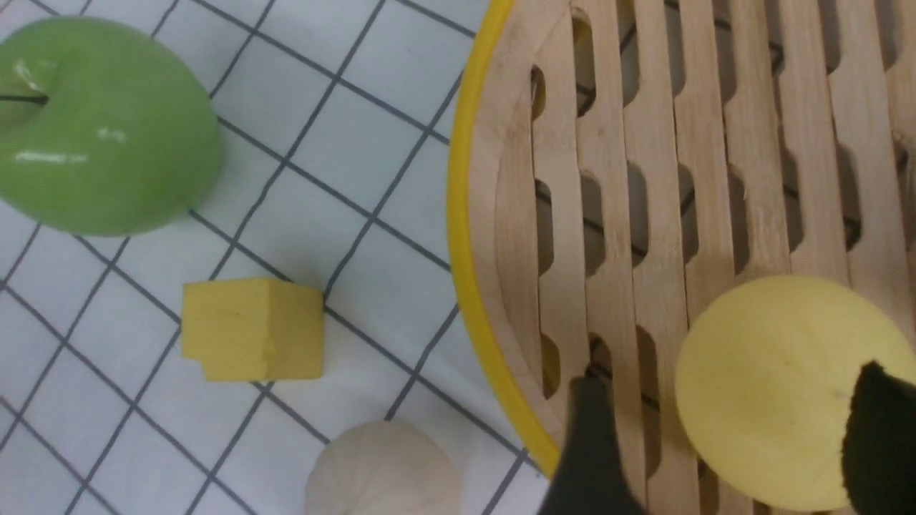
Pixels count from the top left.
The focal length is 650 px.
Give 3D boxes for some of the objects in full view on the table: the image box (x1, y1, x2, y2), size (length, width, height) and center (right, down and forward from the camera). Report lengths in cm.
1. yellow block: [182, 278, 323, 381], [4.1, 3.4, 3.5], [-7.4, 2.8, 24.5] cm

